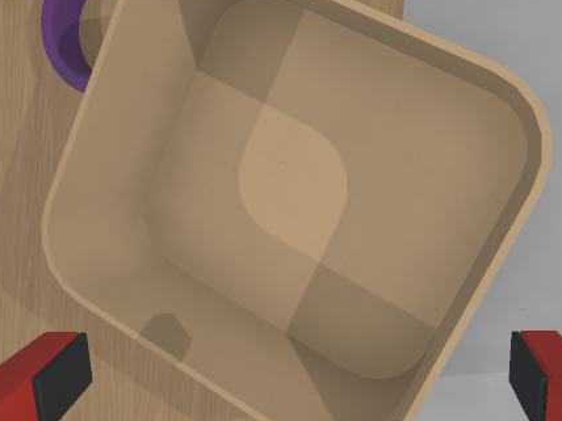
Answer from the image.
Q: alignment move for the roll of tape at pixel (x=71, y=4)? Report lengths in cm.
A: 17.9 cm left, 11.4 cm up
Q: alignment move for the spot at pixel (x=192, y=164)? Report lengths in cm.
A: 9.4 cm left, 0.9 cm up
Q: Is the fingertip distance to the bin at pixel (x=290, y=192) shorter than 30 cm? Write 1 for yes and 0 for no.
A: 1
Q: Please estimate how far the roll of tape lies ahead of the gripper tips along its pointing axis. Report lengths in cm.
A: 25.7 cm
